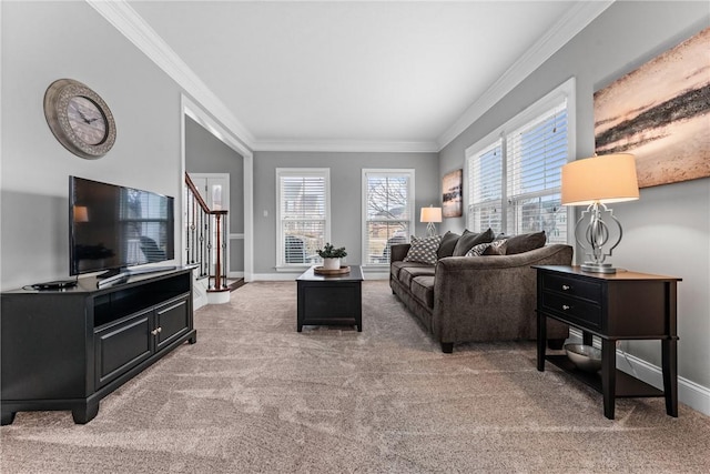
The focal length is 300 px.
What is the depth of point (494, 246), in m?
2.682
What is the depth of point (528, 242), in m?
2.613
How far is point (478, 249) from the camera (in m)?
2.816
